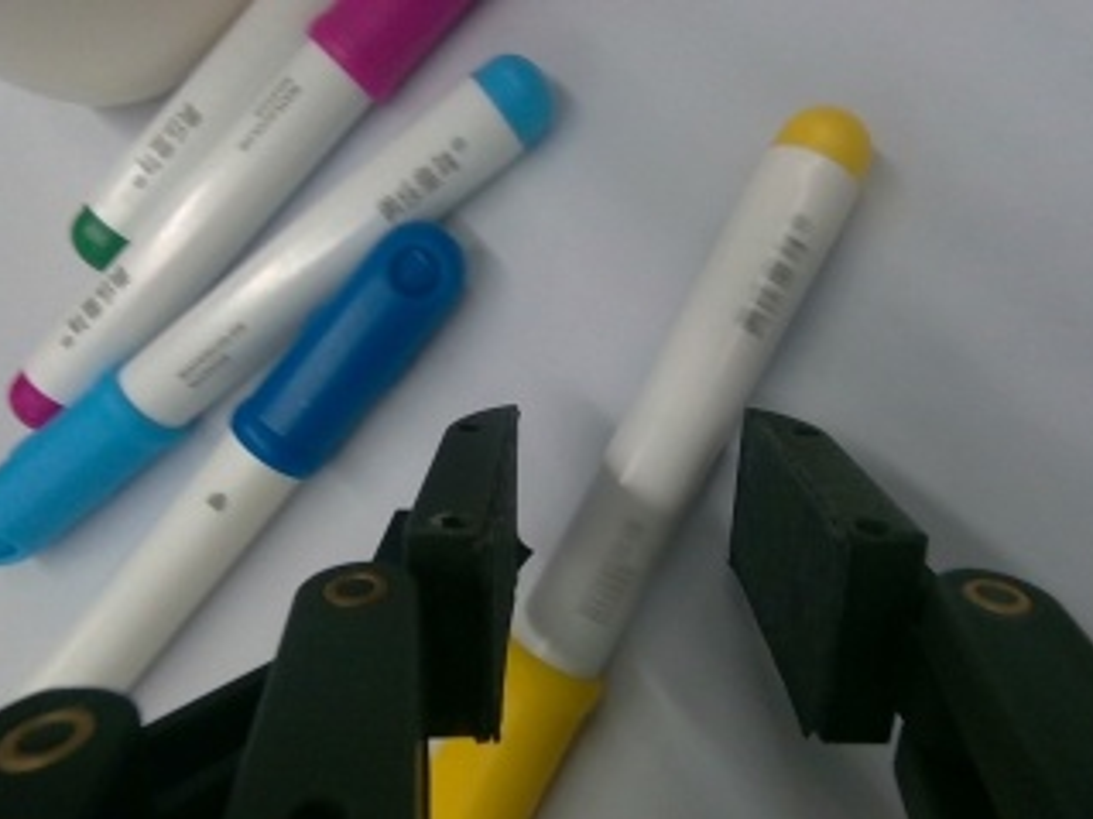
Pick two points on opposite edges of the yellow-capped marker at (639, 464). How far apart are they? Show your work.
Real size ≈ 1.5 cm
Endpoints: (607, 447), (694, 495)
Size in the image = √((694 - 607)² + (495 - 447)²) = 99 px
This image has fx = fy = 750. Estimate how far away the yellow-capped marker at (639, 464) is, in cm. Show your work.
Distance = focal length × real size / size in the image = 750 × 1.5 / 99 = 11.4 cm
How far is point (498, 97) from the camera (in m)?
0.125
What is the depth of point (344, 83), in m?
0.134
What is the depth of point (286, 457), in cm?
12.4
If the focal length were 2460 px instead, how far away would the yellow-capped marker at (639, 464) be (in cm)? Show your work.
Distance = focal length × real size / size in the image = 2460 × 1.5 / 99 = 37.3 cm
